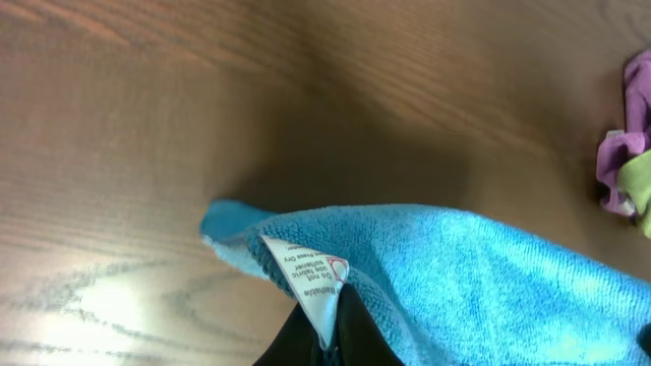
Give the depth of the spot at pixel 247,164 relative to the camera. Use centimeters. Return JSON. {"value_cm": 32.0}
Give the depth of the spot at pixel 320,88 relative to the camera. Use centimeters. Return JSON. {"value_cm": 34.8}
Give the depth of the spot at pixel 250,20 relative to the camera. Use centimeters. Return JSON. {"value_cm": 32.1}
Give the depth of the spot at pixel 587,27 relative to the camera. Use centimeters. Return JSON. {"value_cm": 51.7}
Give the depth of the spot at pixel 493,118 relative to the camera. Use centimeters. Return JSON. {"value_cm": 44.2}
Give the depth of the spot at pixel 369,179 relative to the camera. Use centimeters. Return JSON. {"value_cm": 37.0}
